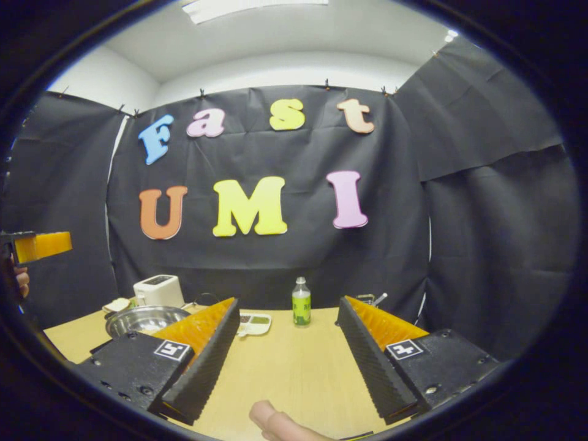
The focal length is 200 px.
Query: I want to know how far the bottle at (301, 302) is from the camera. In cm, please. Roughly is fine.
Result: 58 centimetres
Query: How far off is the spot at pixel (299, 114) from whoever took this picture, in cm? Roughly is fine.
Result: 102 centimetres
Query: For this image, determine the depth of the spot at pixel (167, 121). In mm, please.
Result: 884 millimetres
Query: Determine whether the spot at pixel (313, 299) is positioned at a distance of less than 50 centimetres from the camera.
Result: no
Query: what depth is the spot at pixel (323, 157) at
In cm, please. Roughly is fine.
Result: 96 centimetres
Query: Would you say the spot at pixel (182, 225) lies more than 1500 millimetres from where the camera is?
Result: no
